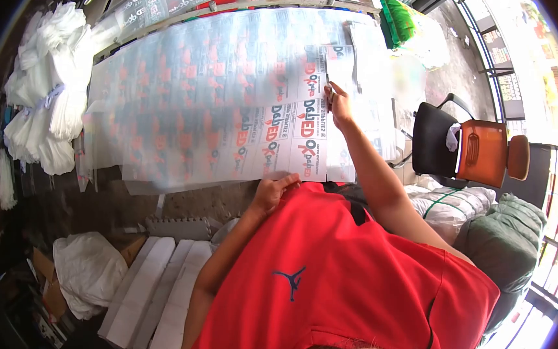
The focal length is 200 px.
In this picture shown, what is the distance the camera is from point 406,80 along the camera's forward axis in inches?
47.65

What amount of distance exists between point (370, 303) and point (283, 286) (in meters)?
0.111

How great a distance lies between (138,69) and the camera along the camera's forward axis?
1.769ft

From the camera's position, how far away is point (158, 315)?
2.350 feet

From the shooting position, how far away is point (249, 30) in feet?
1.829

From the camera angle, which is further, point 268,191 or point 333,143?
point 333,143

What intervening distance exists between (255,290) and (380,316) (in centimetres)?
15.6

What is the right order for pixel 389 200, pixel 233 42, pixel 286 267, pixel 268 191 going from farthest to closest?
pixel 233 42 → pixel 268 191 → pixel 389 200 → pixel 286 267

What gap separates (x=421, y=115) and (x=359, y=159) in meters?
1.050

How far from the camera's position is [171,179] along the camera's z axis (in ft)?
1.926

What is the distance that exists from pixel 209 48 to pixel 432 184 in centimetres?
180.6

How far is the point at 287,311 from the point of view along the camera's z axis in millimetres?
185

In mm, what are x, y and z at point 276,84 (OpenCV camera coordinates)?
(-9, -279, 582)

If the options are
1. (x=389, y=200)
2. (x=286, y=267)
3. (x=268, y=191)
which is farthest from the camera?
(x=268, y=191)

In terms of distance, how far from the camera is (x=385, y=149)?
0.639m

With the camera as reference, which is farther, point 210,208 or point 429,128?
point 210,208

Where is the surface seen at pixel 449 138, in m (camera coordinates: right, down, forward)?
(1.220, -0.268, 1.027)

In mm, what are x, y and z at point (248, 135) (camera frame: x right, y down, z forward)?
(-89, -113, 569)

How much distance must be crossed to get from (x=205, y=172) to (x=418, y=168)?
133.0cm

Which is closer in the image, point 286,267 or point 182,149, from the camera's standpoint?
point 286,267

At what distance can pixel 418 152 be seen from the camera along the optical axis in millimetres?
1110

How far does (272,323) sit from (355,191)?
44.3 centimetres

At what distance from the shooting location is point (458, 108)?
1.609 metres
